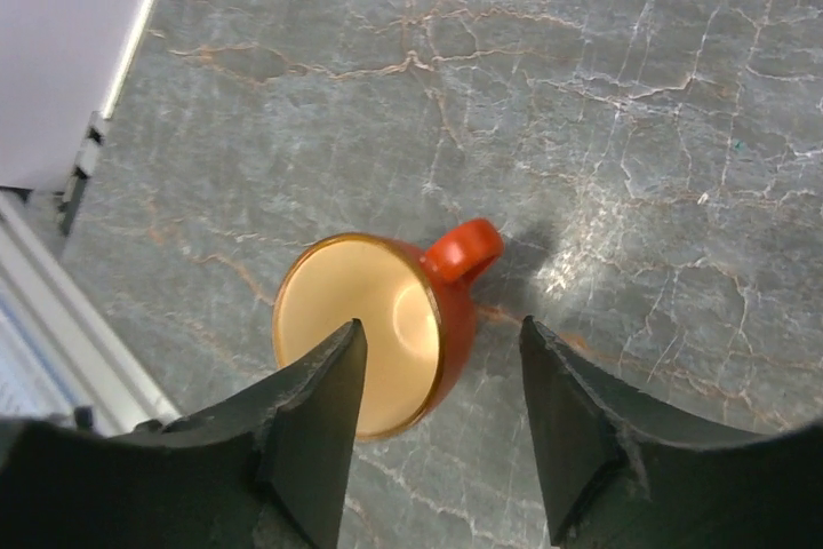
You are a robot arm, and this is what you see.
the orange-brown mug near <364, 277> fingertip range:
3 centimeters.
